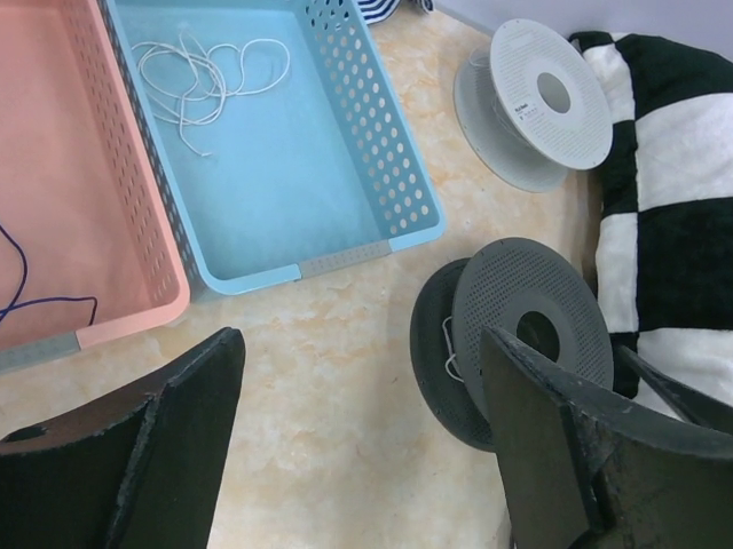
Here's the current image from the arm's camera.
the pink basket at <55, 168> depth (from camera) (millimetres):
357
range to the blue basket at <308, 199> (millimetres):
455
